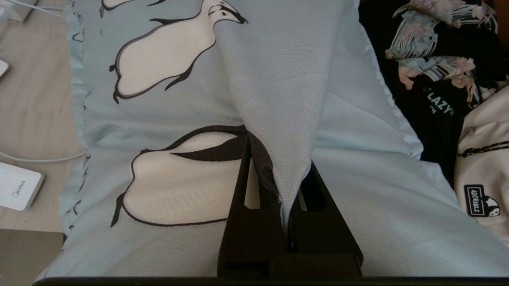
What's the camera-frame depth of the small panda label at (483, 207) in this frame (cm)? 37.5
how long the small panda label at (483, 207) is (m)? 0.047
